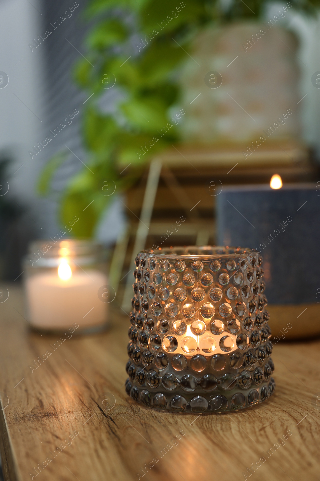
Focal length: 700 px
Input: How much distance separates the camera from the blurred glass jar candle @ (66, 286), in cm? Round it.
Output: 56 cm
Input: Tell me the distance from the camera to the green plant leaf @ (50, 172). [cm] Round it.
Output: 85 cm
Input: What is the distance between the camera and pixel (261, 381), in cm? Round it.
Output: 39 cm
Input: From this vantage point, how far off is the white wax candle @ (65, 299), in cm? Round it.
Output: 56 cm
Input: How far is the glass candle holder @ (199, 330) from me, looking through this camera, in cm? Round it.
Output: 38 cm
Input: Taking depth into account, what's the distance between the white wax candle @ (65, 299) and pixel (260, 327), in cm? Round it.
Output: 21 cm
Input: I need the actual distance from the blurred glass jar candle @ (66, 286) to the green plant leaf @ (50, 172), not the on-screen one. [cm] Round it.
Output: 32 cm
